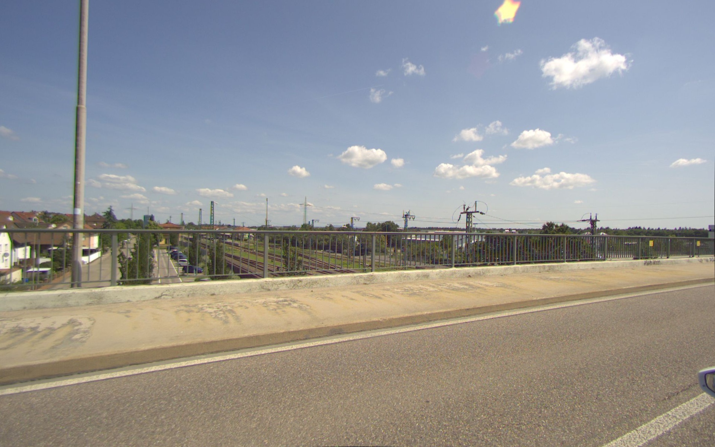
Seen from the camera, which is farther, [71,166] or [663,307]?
[663,307]

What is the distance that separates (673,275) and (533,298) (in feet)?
21.6

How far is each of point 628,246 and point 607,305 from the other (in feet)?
31.4

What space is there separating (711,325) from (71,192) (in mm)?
10360

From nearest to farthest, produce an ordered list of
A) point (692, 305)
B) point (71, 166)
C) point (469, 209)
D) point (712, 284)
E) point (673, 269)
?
point (71, 166), point (692, 305), point (712, 284), point (673, 269), point (469, 209)

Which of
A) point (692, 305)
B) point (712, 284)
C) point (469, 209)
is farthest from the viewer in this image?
point (469, 209)

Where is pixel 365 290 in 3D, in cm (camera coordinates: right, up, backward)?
(10, -121, -717)

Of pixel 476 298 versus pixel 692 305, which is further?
pixel 692 305

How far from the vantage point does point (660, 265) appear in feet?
44.5

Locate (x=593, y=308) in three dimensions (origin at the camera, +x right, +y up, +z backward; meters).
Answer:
(4.26, -1.46, -6.70)

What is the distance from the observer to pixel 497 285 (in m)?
8.04

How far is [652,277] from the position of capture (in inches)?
395

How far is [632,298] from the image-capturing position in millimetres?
7845

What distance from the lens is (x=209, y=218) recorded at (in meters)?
56.4

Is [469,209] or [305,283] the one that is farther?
[469,209]

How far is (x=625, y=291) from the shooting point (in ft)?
28.2

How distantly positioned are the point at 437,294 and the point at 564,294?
3.06m

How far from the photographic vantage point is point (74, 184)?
5.93 meters

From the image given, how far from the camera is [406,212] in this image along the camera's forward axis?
7719 cm

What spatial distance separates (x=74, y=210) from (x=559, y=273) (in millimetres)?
11281

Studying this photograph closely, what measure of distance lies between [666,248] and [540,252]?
8969mm

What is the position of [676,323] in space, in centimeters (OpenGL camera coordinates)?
(508, -150, -588)

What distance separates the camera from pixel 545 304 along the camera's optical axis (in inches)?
278
